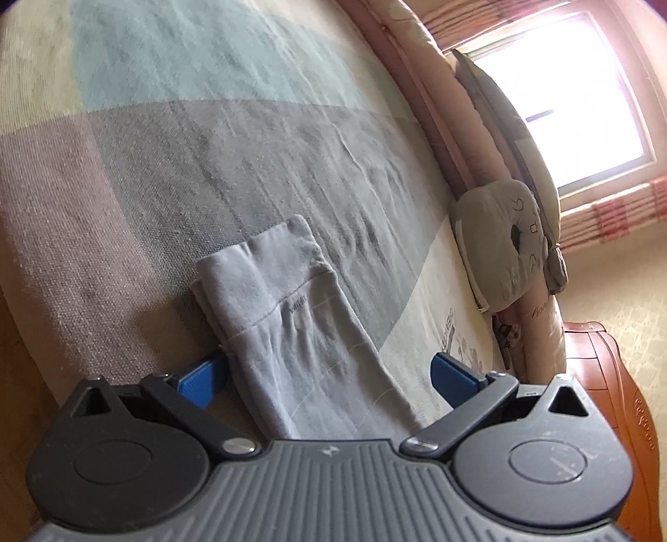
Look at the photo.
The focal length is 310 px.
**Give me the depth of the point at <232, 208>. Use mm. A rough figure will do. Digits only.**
177

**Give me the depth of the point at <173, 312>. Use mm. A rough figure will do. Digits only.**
133

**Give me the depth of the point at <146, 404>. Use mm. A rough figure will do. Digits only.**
80

